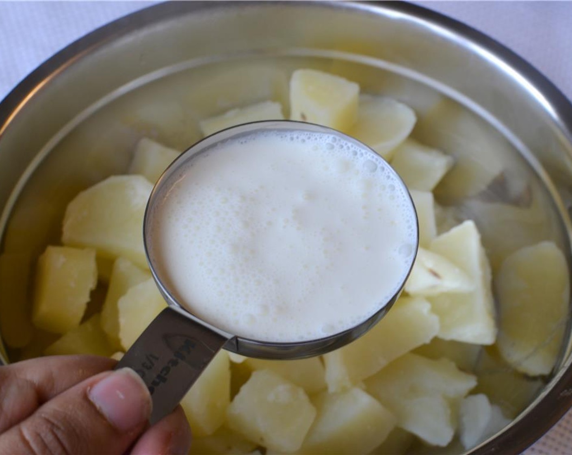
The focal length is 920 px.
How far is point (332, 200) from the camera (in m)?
0.256
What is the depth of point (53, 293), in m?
0.291
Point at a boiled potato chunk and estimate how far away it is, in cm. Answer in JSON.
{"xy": [473, 303], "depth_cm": 29.6}
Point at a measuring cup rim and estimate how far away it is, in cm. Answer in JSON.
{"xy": [250, 342], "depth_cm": 23.0}
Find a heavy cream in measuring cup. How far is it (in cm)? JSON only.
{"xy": [283, 236], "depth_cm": 24.7}
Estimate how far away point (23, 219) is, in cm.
30.2
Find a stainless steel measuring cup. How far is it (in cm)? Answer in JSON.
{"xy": [199, 338], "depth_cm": 22.3}
